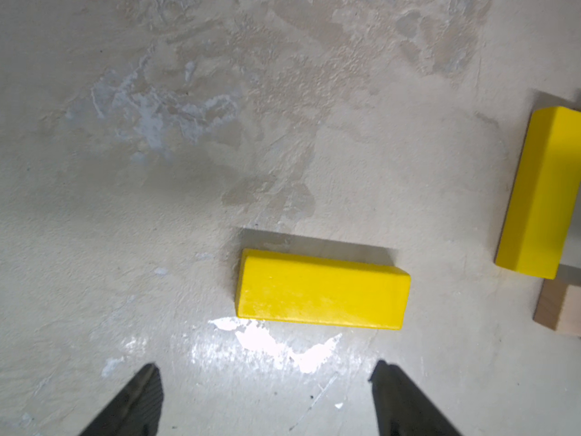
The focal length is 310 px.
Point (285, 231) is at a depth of 16.7 cm.
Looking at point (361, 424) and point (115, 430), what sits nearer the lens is point (115, 430).
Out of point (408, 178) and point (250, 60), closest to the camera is point (250, 60).
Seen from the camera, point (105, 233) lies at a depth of 14.6 cm.
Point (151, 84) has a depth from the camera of 14.1 cm.
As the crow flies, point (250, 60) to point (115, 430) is 14.5 cm.
